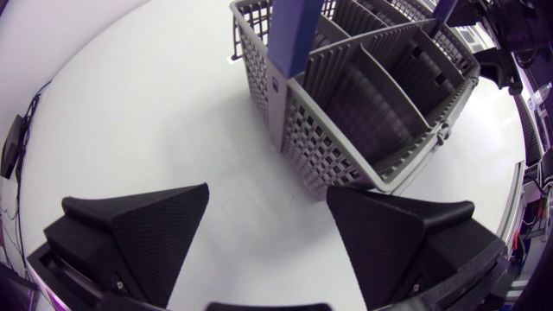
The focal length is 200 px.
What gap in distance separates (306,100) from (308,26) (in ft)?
0.108

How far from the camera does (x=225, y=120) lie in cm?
21.1

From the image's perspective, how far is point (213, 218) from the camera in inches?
6.84

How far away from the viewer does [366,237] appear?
6.5 centimetres

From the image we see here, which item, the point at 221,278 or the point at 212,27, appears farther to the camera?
the point at 212,27

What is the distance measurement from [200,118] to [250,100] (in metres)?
0.061

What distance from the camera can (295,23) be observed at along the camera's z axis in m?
0.063

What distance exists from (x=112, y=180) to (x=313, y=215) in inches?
9.42

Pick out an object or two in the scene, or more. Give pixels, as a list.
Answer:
- basket [363,95]

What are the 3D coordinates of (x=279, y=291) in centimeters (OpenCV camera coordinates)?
(1.1, 14.4, 14.7)

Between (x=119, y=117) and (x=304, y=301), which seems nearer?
(x=304, y=301)

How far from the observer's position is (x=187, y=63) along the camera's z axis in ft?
0.802

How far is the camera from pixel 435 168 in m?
0.185

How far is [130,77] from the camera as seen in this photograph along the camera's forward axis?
0.797 feet

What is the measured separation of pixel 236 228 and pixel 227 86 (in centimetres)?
16.0

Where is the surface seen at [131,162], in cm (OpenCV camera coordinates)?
(-16.5, 2.6, 19.4)

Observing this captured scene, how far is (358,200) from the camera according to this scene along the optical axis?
0.248ft

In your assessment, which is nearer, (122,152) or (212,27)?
(122,152)
